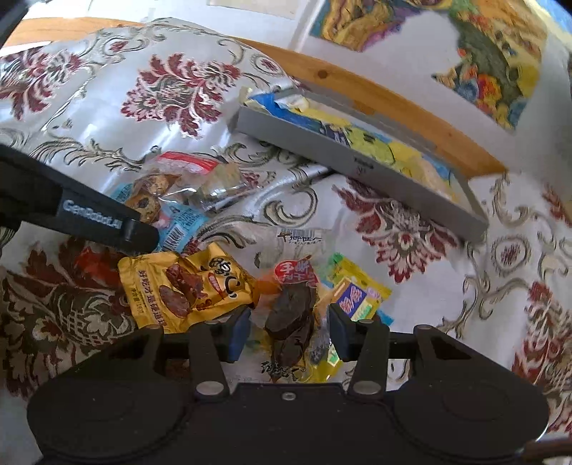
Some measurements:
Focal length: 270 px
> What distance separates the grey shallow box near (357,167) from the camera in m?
0.294
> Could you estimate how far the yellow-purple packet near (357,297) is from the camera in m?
0.188
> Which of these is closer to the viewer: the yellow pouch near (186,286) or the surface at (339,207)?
yellow pouch near (186,286)
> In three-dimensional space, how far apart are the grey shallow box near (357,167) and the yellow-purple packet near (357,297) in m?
0.168
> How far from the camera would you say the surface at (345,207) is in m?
0.275
